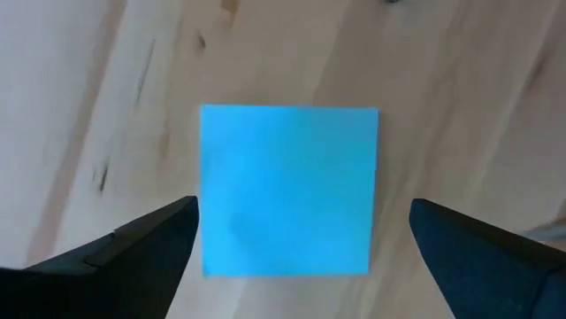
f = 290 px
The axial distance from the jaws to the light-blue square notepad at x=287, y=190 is 0.02 m.
